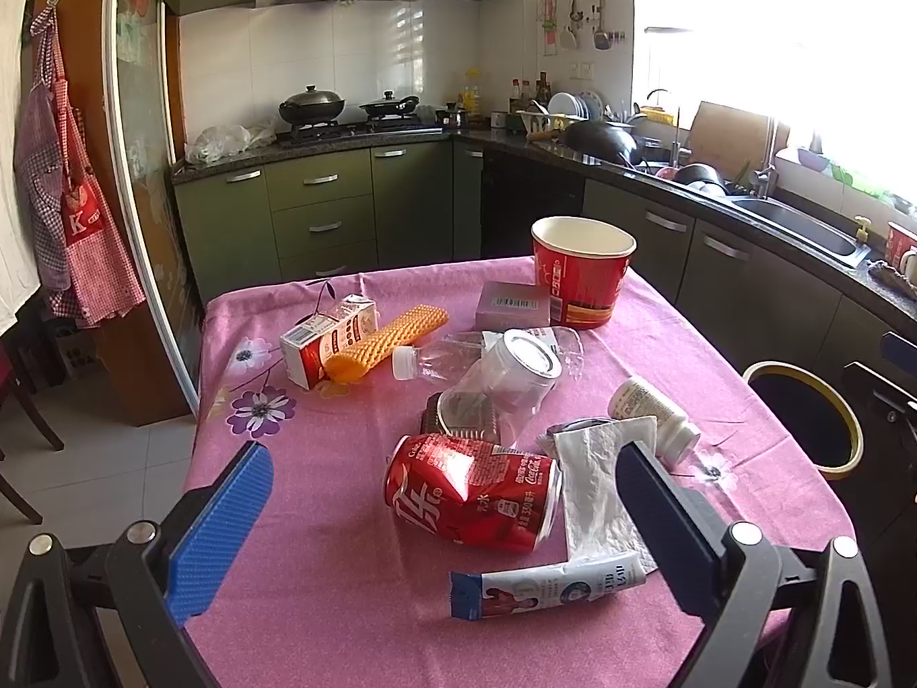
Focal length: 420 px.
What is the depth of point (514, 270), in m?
0.59
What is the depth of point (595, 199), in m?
1.11
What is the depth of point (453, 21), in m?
1.92
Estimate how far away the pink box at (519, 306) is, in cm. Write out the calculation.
True size: about 7.7 cm
Opposite edges: (477, 306), (549, 306)
Size in pixels = 549 - 477 = 72 px
Depth = focal length * true size / size in pixels = 420 * 7.7 / 72 = 44.9 cm
